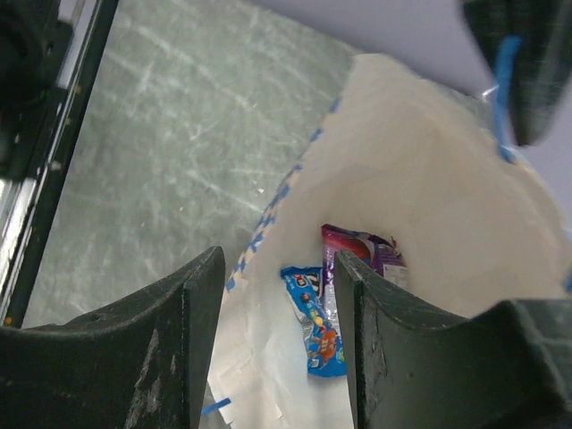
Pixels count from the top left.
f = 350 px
lens-to-blue packet seen at [320, 327] distance: 36.8 centimeters
pixel [327, 121] depth estimate: 22.8 centimeters
pixel [338, 358] depth from viewpoint: 36.8 centimeters
pixel [159, 56] camera distance: 44.6 centimeters
pixel [254, 396] distance to camera: 34.5 centimeters
